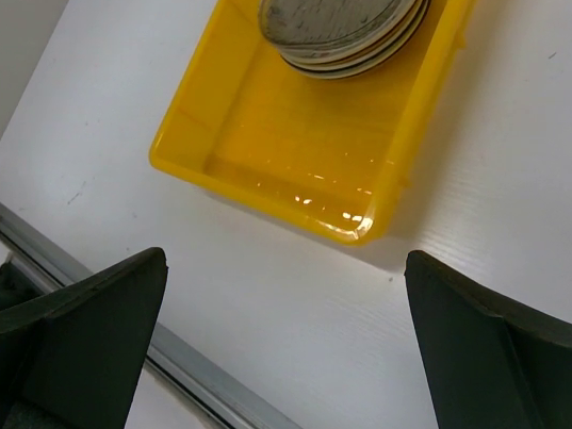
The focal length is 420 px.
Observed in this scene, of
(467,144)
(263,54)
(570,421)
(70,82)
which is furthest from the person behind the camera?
(70,82)

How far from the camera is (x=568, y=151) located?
283mm

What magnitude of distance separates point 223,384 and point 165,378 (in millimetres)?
71

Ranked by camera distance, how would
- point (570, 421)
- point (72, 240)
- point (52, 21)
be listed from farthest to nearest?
1. point (52, 21)
2. point (72, 240)
3. point (570, 421)

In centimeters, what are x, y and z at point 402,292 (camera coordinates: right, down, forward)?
(8.9, 5.9, 31.7)

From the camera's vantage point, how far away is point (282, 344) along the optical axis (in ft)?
1.168

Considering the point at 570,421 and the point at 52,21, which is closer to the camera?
the point at 570,421

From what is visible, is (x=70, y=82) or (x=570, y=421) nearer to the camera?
(x=570, y=421)

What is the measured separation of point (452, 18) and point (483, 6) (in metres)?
0.081

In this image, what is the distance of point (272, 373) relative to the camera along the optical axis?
1.163ft

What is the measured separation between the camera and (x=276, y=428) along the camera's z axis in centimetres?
34.2

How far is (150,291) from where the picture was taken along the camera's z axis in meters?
0.137

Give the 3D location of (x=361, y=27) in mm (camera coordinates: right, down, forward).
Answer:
(61, -151, 331)

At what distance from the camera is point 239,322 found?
38.3 centimetres

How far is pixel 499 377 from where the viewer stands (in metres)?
0.078

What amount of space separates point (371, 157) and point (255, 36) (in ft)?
0.653

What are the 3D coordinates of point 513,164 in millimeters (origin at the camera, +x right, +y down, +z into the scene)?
(167, -37, 299)

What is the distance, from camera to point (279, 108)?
420 mm

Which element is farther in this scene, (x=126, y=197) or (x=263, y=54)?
(x=126, y=197)

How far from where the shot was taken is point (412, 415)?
0.293 meters

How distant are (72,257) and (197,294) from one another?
21.6 cm

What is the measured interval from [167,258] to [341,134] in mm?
222

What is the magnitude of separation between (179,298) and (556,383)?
1.304ft
